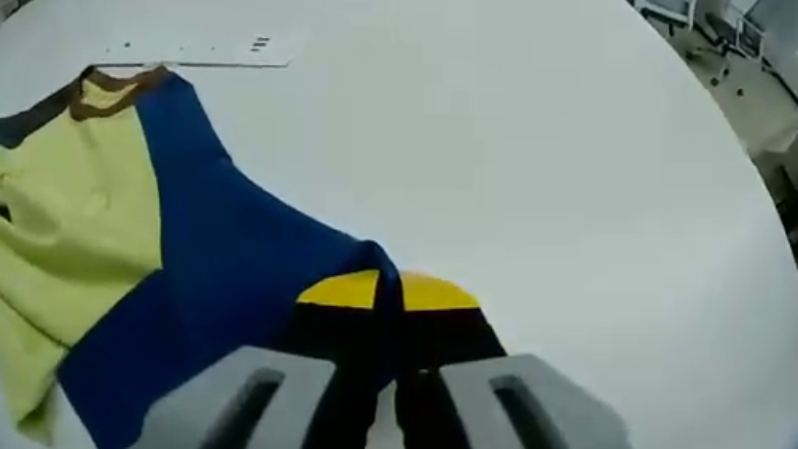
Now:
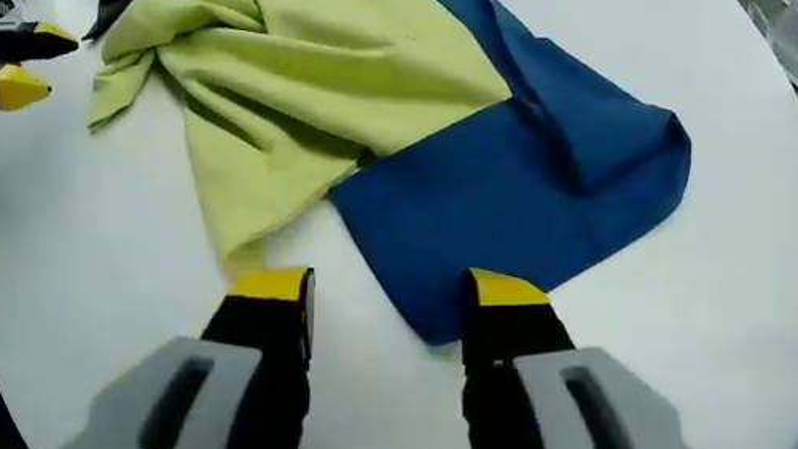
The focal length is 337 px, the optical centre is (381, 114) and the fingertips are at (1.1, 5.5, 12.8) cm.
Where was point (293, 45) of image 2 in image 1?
[14, 233]
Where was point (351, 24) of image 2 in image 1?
[45, 204]
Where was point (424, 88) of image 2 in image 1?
[97, 265]
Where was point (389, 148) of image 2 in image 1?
[68, 342]
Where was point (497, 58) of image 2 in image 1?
[167, 205]
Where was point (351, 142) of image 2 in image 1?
[50, 335]
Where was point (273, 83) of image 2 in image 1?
[8, 278]
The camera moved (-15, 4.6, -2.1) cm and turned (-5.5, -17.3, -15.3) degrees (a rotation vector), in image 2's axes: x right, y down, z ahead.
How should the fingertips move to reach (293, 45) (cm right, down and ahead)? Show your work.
In image 1: (14, 233)
Lens distortion: too large to triangulate
Depth by eye: about 19.7 cm
Right of the camera: about -5.3 cm
Down from the camera: about -4.2 cm
Offset = (right, down, depth) - fingertips = (-5.3, -4.2, 19.7) - (1.1, 5.5, 12.8) = (-6.4, -9.7, 6.9) cm
Is that point where the fingertips would close? no
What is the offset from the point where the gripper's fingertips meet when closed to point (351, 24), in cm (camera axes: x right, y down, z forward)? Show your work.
In image 1: (45, 204)
Lens distortion: too large to triangulate
Depth by eye: about 20.5 cm
Right of the camera = (x - centre x) * depth / focal length = (351 - 381) * 20.5 / 337 = -1.8 cm
Down from the camera = (y - centre y) * depth / focal length = (24 - 114) * 20.5 / 337 = -5.5 cm
Offset = (right, down, depth) - fingertips = (-1.8, -5.5, 20.5) - (1.1, 5.5, 12.8) = (-2.9, -11.0, 7.7) cm
Is that point where the fingertips would close? no
